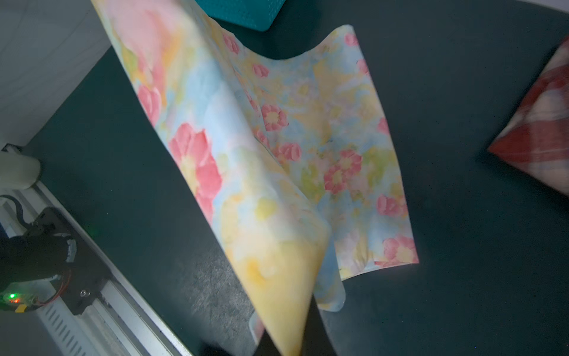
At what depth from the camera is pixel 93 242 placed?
13.84 inches

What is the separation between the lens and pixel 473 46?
0.34 metres

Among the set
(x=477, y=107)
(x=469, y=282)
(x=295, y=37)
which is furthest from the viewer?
(x=295, y=37)

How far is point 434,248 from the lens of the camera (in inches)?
10.46

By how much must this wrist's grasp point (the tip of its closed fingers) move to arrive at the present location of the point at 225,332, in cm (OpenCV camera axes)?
(-9.2, 16.0, 18.7)

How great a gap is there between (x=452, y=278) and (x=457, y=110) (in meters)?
0.23

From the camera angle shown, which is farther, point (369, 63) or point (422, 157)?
point (369, 63)

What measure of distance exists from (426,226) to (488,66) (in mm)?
271

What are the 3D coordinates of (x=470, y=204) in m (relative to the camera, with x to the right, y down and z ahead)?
(0.244, 0.040, 0.272)

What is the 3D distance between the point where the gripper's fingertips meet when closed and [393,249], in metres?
0.23

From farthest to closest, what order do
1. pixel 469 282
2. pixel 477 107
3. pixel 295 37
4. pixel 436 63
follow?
pixel 295 37, pixel 436 63, pixel 477 107, pixel 469 282

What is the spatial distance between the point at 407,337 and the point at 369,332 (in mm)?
44

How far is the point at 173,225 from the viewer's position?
33.8 centimetres

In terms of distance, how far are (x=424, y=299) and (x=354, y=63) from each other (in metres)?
0.34

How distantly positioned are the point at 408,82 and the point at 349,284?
1.027 ft

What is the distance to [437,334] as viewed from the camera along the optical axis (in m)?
0.24

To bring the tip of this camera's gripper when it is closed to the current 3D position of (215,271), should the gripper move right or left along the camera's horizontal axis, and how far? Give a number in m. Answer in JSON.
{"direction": "left", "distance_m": 0.116}

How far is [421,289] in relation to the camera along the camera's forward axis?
25.6cm

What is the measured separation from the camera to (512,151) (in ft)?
0.87

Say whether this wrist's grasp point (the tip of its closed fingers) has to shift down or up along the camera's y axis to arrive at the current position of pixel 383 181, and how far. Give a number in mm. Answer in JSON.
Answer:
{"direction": "up", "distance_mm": 40}

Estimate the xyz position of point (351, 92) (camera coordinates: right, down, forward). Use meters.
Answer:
(0.099, -0.125, 0.329)

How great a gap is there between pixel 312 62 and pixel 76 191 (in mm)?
512

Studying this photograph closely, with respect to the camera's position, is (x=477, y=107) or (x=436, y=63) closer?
(x=477, y=107)

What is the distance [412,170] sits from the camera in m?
0.30

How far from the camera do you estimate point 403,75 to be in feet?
1.12

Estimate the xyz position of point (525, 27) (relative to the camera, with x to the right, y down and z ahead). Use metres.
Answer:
(0.389, -0.227, 0.330)
